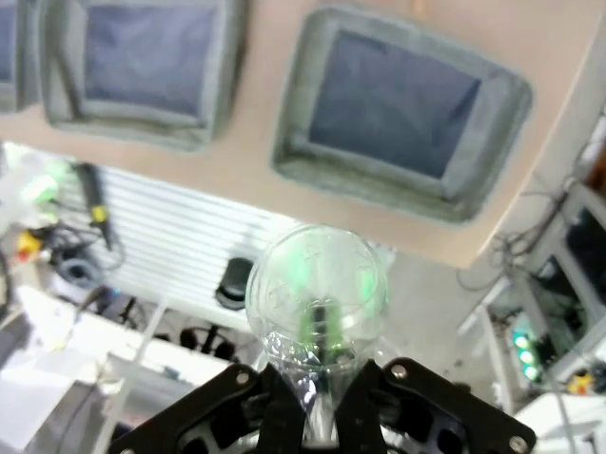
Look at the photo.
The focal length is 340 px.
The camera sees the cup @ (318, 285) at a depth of 117 millimeters.
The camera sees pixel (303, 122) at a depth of 454 millimeters.
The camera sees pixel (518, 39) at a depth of 350 millimeters.
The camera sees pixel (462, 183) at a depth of 462 millimeters.
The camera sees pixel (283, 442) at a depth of 75 millimeters.
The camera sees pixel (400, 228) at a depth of 543 millimeters.
